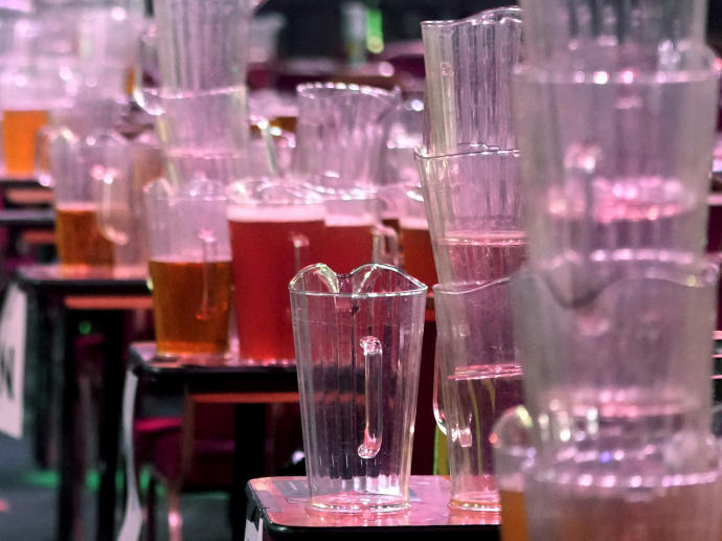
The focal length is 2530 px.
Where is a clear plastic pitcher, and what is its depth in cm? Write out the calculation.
Location: (358, 384)
Edges: (358, 269), (360, 512)
Size in pixels = √((360 - 358)² + (512 - 269)²) = 243 px
Real size ≈ 22.4 cm
Distance from the camera = focal length × real size / size in pixels = 2530 × 22.4 / 243 = 233.2 cm
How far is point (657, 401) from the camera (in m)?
1.862
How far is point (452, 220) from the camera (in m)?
2.334
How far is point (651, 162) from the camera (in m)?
1.851
